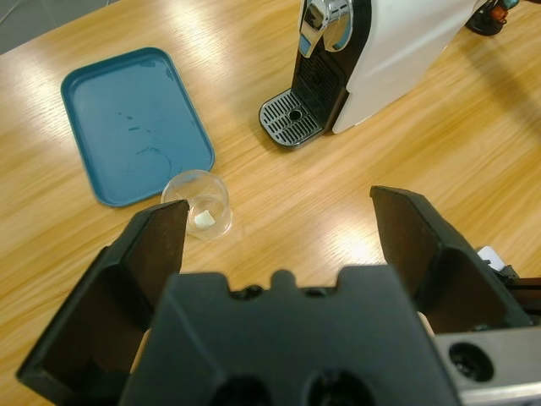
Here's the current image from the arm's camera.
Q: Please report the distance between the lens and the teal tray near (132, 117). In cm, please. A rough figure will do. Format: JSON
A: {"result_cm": 38}
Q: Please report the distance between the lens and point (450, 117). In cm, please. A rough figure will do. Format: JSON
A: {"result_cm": 43}
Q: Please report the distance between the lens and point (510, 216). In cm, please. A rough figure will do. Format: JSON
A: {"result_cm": 40}
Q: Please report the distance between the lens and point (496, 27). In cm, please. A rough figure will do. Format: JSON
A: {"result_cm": 48}
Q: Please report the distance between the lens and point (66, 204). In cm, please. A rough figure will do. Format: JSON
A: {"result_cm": 34}
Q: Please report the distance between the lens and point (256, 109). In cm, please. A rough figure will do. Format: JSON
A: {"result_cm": 40}
